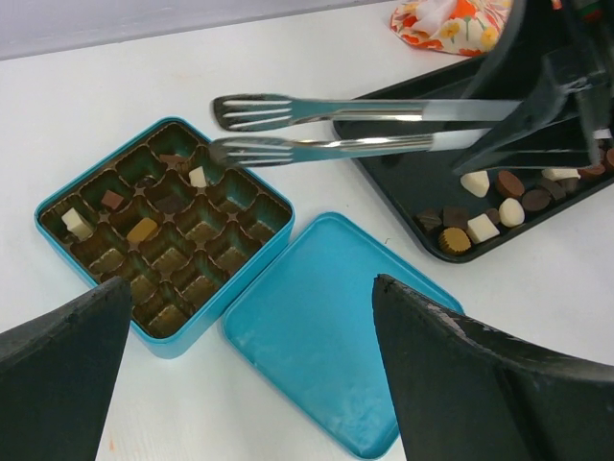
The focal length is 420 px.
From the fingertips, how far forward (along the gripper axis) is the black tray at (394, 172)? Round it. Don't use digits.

Twenty-nine centimetres

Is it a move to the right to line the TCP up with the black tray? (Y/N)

Y

